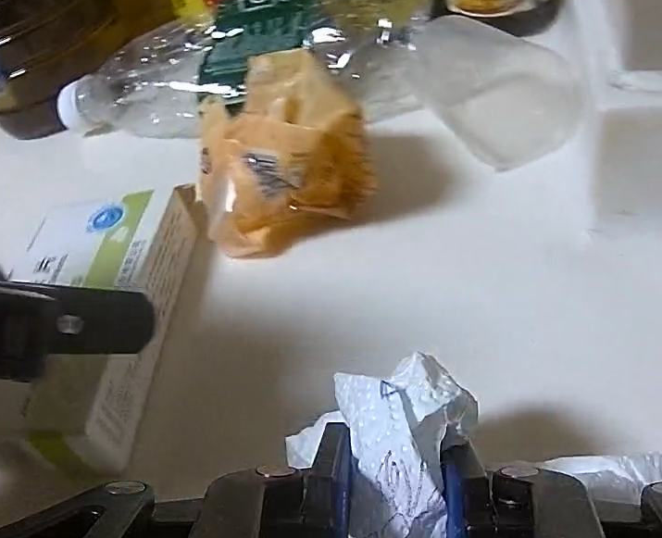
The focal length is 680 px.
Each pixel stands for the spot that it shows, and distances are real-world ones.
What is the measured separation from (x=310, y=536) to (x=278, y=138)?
170 millimetres

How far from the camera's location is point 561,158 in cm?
27.4

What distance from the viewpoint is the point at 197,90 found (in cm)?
33.4

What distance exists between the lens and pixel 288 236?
278 millimetres

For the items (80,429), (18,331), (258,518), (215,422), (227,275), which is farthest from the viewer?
(227,275)

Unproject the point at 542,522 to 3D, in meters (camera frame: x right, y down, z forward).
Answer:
(0.026, 0.032, 0.079)

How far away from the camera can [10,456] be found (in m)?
0.211

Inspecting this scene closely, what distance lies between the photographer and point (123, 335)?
0.682ft

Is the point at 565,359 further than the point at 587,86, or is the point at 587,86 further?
the point at 587,86

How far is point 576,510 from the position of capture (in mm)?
81

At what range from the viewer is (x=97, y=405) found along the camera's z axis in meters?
0.203

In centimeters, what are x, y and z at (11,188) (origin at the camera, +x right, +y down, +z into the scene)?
(-19.3, -4.8, 38.4)

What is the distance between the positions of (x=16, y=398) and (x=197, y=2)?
11.20 inches

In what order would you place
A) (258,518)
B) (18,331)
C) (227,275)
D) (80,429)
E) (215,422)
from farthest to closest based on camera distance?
(227,275)
(215,422)
(80,429)
(18,331)
(258,518)

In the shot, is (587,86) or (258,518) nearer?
(258,518)

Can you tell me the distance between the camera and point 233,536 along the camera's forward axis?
0.256 feet

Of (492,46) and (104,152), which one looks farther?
(104,152)

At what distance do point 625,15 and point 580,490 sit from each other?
163 mm

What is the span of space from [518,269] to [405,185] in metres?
0.070

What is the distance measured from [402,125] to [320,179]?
0.278ft

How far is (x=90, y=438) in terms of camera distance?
19.6cm

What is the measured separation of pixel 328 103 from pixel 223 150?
48 mm

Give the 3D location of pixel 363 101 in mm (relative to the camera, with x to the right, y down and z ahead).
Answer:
(15, -82, 332)
